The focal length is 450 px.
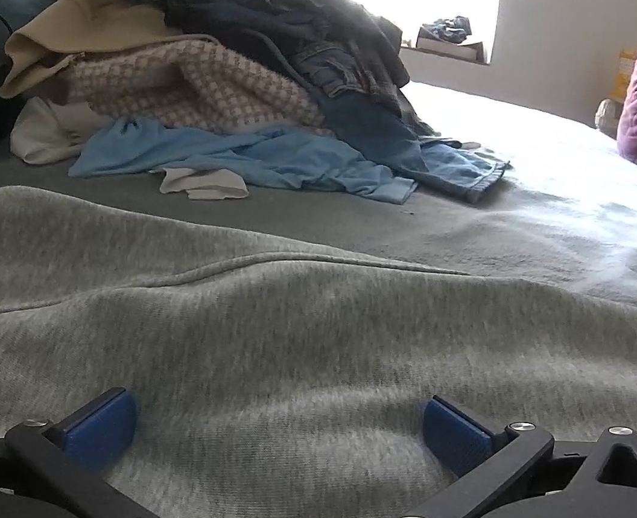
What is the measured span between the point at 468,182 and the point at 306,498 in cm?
37.9

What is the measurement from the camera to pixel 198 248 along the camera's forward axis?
19.4cm

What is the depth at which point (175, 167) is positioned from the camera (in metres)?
0.378

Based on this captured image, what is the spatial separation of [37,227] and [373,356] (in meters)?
0.152

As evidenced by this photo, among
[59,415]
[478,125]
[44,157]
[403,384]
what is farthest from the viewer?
[478,125]

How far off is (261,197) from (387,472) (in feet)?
0.862

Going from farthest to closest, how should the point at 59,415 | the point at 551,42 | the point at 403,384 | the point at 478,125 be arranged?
the point at 551,42 → the point at 478,125 → the point at 403,384 → the point at 59,415

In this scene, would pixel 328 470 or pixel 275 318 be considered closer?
pixel 328 470

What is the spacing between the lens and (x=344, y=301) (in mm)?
176

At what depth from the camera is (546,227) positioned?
1.173ft

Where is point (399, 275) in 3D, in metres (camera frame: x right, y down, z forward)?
(0.035, 0.007, 0.194)

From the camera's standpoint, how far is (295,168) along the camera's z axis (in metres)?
0.403

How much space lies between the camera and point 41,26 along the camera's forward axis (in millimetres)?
392

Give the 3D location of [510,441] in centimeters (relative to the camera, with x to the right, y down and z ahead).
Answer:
(4.6, 4.2, 9.4)

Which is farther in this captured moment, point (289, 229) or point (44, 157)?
point (44, 157)

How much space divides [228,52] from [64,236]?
314 mm

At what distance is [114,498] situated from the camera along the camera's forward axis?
6.2cm

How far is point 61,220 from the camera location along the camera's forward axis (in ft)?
0.583

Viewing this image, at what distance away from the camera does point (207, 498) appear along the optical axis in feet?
0.364

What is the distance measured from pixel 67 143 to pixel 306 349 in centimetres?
39.4

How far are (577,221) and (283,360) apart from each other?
0.370 meters

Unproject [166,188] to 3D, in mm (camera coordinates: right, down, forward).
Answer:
(-120, -57, 343)

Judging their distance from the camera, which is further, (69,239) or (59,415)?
(69,239)
